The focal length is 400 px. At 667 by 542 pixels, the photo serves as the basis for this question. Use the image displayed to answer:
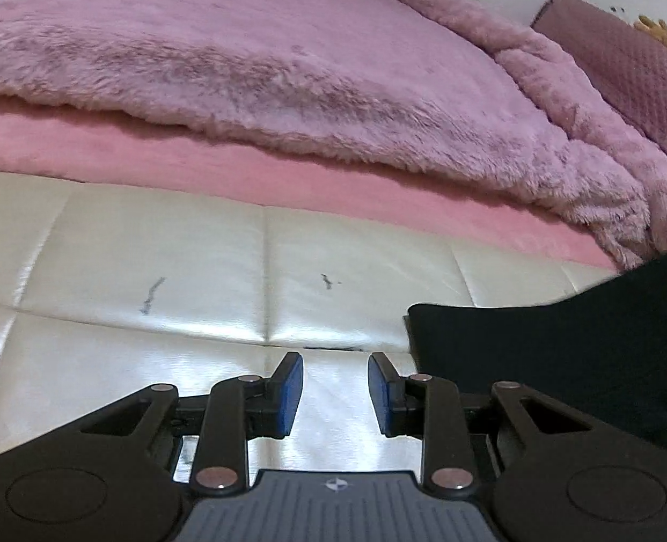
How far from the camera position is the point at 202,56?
0.351 metres

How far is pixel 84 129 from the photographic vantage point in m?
0.346

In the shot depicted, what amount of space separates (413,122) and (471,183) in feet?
0.364

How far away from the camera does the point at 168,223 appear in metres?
0.327

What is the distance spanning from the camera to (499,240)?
1.563ft

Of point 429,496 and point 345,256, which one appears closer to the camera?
point 429,496

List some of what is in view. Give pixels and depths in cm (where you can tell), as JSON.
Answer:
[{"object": "fluffy pink blanket", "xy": [254, 52], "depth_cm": 37.0}, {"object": "quilted headboard", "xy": [666, 85]}, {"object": "cream padded bench", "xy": [118, 257], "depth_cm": 28.8}, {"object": "black pants", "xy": [574, 347]}, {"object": "pink sheet", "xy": [172, 165], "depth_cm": 37.2}]

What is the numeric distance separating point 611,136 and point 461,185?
1.443ft

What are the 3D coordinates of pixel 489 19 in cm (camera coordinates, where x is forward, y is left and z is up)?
(115.2, -56.3, 90.4)

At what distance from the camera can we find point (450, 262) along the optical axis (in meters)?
0.403

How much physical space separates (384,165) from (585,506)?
0.438 meters

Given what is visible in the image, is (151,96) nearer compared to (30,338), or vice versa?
(30,338)

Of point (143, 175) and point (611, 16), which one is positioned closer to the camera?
point (143, 175)

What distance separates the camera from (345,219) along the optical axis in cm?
40.1

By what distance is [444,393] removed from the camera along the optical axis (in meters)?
0.094

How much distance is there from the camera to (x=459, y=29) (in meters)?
1.253

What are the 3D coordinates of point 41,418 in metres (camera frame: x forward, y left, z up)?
(0.189, 0.184, -0.094)

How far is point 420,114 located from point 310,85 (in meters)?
0.133
